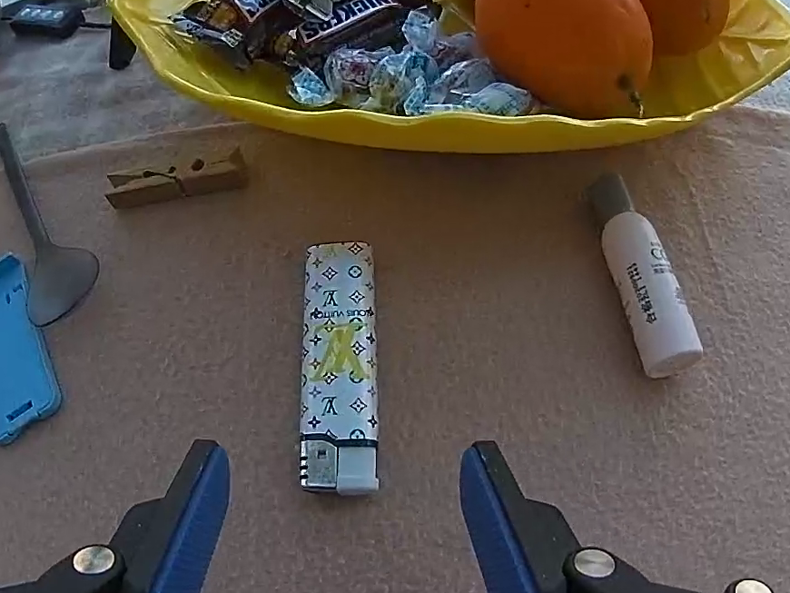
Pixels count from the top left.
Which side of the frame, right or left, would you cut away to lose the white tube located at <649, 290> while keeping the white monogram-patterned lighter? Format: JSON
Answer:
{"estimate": "right"}
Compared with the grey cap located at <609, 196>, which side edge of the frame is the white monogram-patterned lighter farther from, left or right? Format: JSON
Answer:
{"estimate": "right"}
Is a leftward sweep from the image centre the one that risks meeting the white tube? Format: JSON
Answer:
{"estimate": "no"}
